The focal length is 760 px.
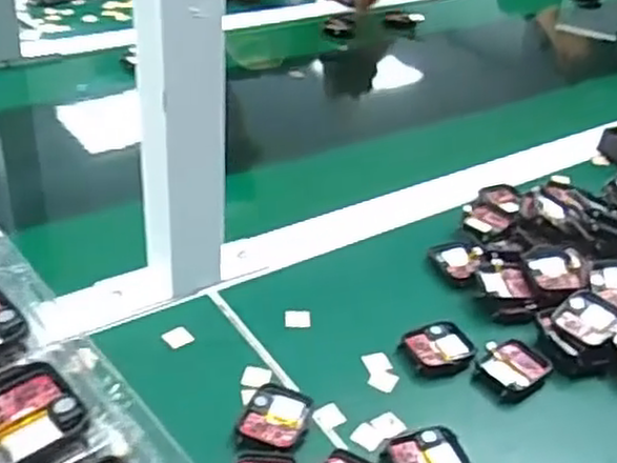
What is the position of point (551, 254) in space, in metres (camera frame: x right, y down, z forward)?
(0.179, 0.017, 0.560)

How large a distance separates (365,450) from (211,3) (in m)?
0.27

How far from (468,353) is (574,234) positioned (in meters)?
0.15

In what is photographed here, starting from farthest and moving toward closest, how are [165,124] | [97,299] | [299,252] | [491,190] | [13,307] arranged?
1. [491,190]
2. [299,252]
3. [97,299]
4. [165,124]
5. [13,307]

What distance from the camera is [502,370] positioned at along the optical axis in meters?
0.49

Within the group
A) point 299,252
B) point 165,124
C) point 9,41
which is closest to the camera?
point 165,124

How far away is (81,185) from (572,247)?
1.942 feet

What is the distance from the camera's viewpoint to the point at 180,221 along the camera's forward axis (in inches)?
19.62

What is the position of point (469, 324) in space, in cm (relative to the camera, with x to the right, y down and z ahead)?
(11.0, 6.4, 52.1)

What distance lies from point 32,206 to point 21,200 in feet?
0.05

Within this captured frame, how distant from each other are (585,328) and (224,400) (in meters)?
0.24

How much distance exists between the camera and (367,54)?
3.430 ft

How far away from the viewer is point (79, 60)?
83.6 cm

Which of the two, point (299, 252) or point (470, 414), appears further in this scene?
point (299, 252)

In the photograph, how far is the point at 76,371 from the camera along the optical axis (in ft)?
0.97

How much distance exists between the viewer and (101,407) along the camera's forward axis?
28.0cm

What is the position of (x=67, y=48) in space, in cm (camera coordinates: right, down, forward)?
(-26.2, -19.8, 83.5)

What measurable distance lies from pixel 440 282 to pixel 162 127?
235mm

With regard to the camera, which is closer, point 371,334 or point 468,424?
point 468,424

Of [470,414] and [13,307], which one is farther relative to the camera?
[470,414]

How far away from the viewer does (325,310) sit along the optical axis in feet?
1.74

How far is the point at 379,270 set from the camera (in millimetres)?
575

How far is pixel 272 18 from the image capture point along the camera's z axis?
105.7 cm
